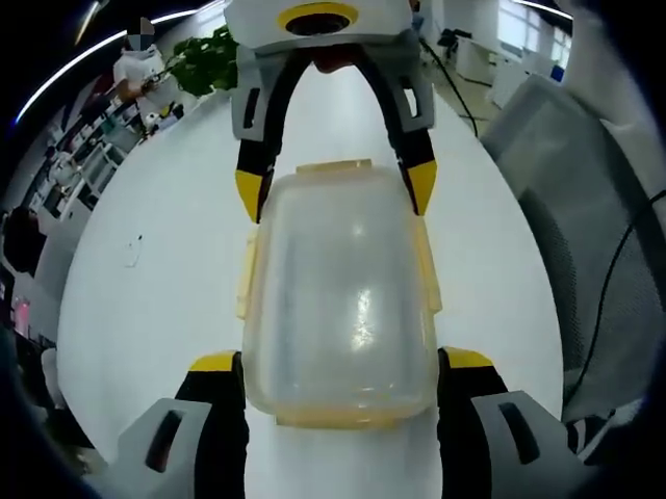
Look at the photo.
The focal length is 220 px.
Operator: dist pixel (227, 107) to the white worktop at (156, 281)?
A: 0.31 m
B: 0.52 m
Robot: B
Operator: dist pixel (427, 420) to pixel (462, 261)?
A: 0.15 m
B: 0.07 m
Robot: A
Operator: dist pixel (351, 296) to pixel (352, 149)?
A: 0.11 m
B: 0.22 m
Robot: B
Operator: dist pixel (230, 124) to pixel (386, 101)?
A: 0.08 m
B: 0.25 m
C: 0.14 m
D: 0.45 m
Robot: D
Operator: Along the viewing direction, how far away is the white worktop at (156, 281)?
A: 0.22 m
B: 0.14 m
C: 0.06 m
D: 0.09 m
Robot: A
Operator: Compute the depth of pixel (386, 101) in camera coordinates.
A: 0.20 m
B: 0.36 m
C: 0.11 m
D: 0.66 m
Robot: C
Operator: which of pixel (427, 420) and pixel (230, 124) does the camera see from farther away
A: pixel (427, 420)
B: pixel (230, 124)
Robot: B
